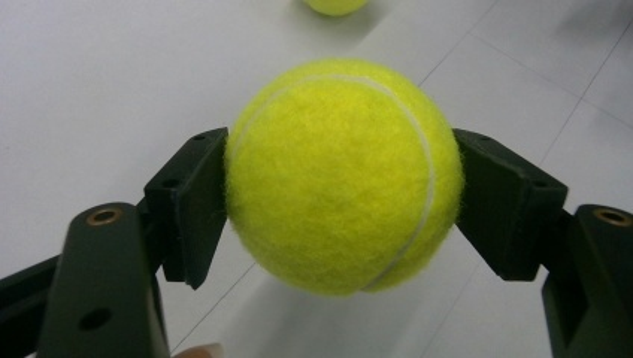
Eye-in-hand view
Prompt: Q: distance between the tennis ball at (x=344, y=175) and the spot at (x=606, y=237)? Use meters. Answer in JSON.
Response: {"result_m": 0.055}

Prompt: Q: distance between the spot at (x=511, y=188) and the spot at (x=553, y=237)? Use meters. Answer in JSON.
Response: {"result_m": 0.015}

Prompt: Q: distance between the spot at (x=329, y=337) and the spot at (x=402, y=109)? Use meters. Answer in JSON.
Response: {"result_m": 0.120}

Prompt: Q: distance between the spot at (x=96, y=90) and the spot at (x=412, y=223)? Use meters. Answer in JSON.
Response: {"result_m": 0.220}

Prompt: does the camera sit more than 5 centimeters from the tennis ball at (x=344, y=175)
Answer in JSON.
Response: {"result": true}

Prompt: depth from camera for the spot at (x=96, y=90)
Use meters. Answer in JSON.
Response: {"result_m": 0.208}

